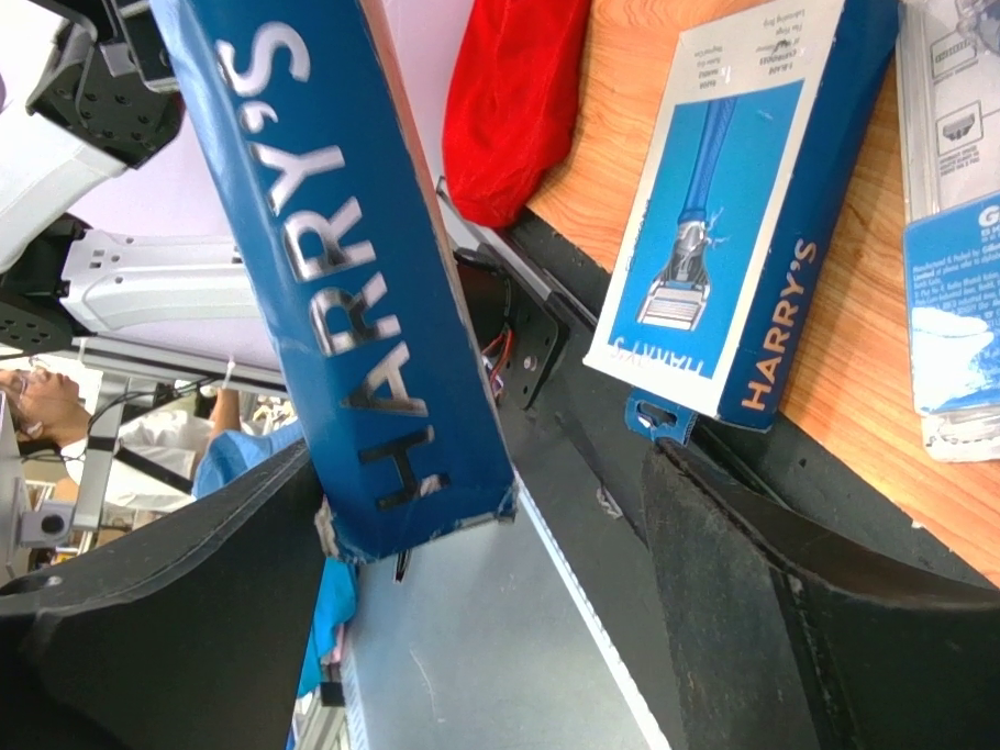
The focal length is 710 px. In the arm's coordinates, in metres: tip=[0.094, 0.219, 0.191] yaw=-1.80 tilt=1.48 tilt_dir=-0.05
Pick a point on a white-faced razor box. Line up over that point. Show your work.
White-faced razor box: pixel (782, 65)
Spot straight below the gripper: (995, 545)
Offset right in the image ≈ -0.002 m
Offset up in the image ≈ 0.207 m
Image right, in the arm's axes = (cos(yaw), sin(yaw)) = (cos(-1.80), sin(-1.80)) = (-0.227, -0.974)
Image up, in the arm's axes = (-sin(yaw), cos(yaw)) = (0.974, -0.227)
Move = offset right * image right + offset up * image up = -0.002 * (-0.227, -0.974) + 0.207 * (0.974, -0.227) = (0.202, -0.045) m
Goal = tip + move = (0.094, 0.219) + (0.202, -0.045) = (0.296, 0.174) m
Distance to move = sqrt(0.202^2 + (-0.045)^2) = 0.207 m
Already lined up (within 0.02 m)? 0.207 >= 0.02, so no
